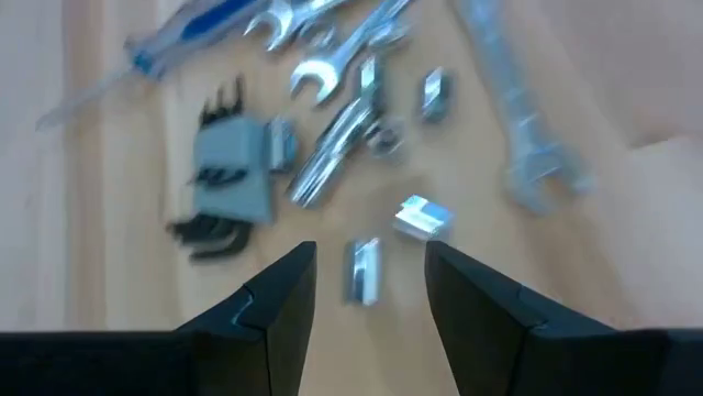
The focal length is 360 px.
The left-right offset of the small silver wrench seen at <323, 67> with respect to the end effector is 2.5 cm to the left.
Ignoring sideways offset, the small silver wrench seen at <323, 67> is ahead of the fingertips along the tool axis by 11.0 cm.
